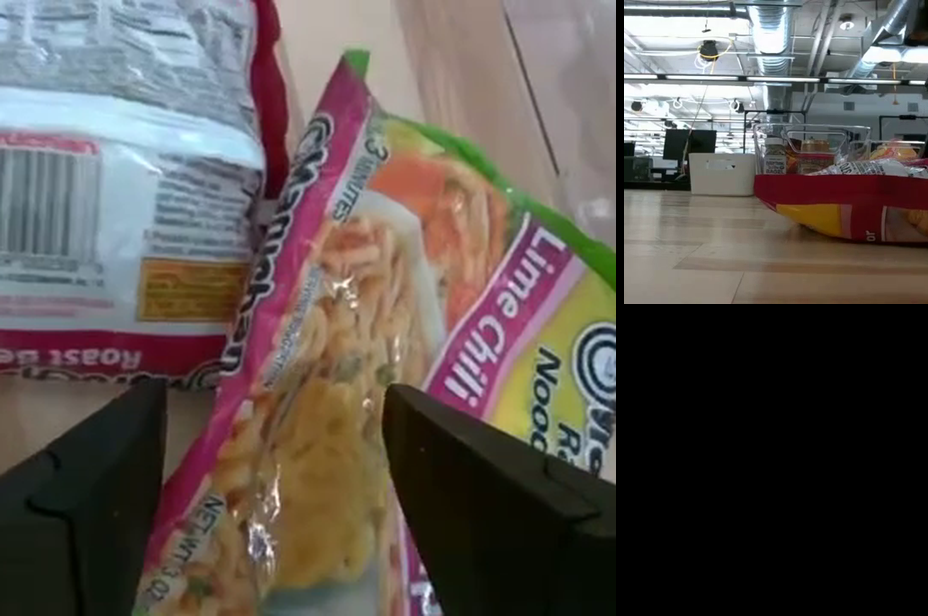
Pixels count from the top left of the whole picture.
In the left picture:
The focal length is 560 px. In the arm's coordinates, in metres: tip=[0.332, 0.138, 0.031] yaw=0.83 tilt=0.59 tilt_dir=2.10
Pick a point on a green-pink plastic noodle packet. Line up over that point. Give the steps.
Green-pink plastic noodle packet: pixel (432, 325)
Spot straight below the gripper: (280, 405)
Error right in the image ≈ 0.035 m
Error up in the image ≈ 0.017 m
Image right, in the arm's axes = (cos(yaw), sin(yaw)) = (cos(0.83), sin(0.83)) = (0.675, 0.738)
Image up, in the arm's axes = (-sin(yaw), cos(yaw)) = (-0.738, 0.675)
Move = error right × image right + error up × image up = 0.035 × (0.675, 0.738) + 0.017 × (-0.738, 0.675) = (0.011, 0.037) m
Target = tip + move = (0.332, 0.138) + (0.011, 0.037) = (0.343, 0.175) m
Length of the move = √(0.011² + 0.037²) = 0.039 m
Already lined up (within 0.02 m)? 0.039 ≥ 0.02, so no
